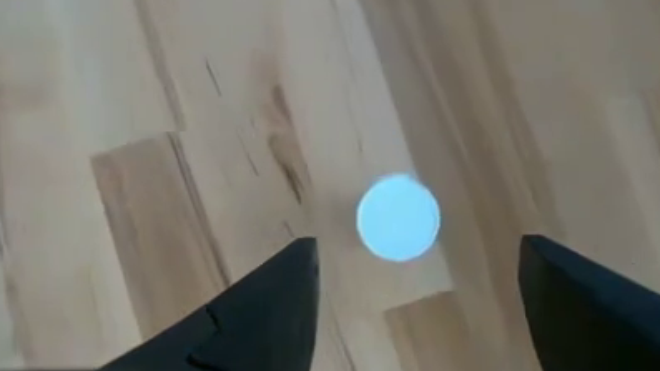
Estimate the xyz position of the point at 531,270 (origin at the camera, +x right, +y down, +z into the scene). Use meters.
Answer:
(0.037, 0.016, 0.097)

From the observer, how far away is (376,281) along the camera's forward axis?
23.0 cm

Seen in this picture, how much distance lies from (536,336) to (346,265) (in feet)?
0.45

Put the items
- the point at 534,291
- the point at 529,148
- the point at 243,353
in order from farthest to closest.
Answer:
the point at 529,148, the point at 534,291, the point at 243,353

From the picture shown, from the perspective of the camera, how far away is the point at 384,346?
0.23m

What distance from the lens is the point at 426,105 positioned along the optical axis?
0.756ft

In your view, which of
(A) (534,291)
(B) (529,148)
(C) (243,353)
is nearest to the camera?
(C) (243,353)

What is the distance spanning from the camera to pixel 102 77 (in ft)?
0.79

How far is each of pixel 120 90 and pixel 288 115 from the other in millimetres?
74

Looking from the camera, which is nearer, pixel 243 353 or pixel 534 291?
pixel 243 353

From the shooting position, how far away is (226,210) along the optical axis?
0.23 meters

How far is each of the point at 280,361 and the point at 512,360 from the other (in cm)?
17.6

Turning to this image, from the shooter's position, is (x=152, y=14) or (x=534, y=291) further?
(x=152, y=14)

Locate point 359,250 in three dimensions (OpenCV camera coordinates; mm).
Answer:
(13, 27, 231)

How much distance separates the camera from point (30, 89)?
0.796ft

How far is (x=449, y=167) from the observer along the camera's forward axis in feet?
0.75

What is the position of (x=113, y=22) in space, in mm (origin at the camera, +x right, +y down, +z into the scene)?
(-94, -71, 241)

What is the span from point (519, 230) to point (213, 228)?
0.13 m

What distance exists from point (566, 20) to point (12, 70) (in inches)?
9.58

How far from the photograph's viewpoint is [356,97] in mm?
233

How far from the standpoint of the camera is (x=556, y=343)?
87 millimetres

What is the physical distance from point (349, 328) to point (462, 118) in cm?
10.2
